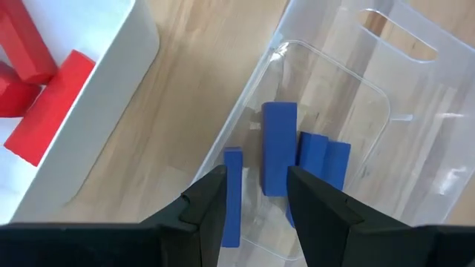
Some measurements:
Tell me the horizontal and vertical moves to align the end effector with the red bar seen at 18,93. The move is 0.173 m to the left and 0.025 m up.
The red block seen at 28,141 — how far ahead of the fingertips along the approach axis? 0.070 m or so.
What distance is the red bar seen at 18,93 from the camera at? Maybe 0.176 m.
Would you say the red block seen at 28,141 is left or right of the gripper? Left, as far as I can tell.
